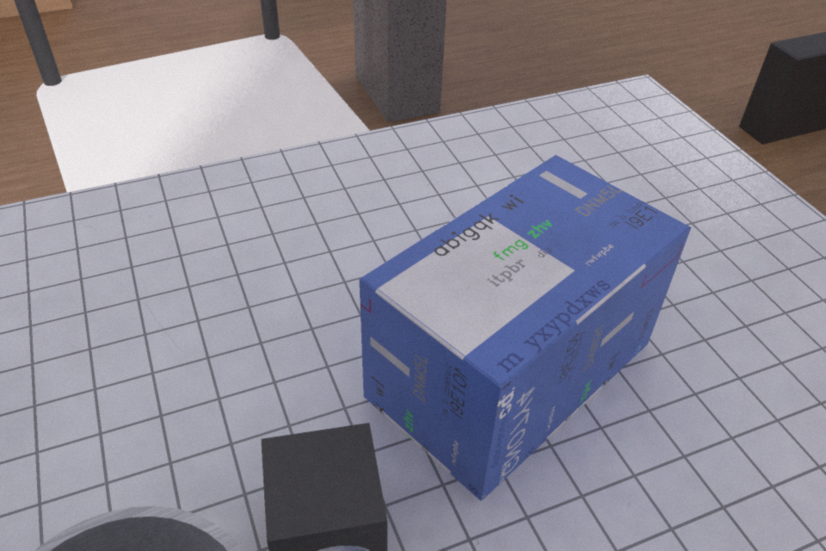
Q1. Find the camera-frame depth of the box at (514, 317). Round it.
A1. About 27cm

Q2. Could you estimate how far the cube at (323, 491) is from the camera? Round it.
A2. About 26cm

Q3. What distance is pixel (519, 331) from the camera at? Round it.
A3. About 26cm

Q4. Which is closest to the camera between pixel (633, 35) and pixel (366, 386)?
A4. Pixel (366, 386)

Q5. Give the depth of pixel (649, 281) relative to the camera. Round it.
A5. About 30cm

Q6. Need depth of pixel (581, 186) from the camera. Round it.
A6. About 33cm

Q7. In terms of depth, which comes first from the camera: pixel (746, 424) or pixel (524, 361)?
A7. Pixel (524, 361)

